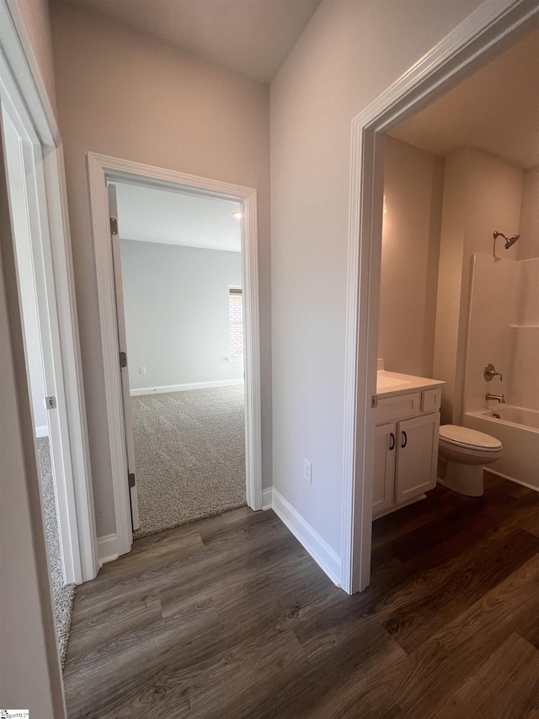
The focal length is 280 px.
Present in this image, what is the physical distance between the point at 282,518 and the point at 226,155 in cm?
238

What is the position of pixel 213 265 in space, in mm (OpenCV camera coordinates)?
(-1121, -1887, 5613)

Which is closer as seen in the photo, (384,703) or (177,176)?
(384,703)

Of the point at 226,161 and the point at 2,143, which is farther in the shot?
the point at 226,161

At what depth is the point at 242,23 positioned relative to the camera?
1.42 meters

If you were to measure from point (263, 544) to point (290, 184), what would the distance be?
2.18 meters

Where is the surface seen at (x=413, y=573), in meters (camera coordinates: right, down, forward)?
(0.77, 1.14, 1.50)

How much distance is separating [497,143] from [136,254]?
4.91 meters

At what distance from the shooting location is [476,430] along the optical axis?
2523 millimetres

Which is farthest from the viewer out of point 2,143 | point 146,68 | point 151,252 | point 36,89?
point 151,252

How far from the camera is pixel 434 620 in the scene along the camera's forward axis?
49.4 inches

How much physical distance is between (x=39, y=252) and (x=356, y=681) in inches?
86.0

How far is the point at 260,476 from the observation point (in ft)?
6.66

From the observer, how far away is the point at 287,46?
156 centimetres

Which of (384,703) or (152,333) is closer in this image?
(384,703)

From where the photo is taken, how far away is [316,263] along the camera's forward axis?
149cm

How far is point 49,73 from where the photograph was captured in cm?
120

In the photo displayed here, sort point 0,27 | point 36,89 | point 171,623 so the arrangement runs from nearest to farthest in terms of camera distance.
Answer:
point 0,27 → point 36,89 → point 171,623

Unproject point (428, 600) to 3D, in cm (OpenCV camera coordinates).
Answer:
(76, 116, 135)

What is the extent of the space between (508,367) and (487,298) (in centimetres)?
81

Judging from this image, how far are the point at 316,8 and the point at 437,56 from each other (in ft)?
3.19

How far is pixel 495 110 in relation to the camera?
1.94 m

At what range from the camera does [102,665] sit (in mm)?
1106
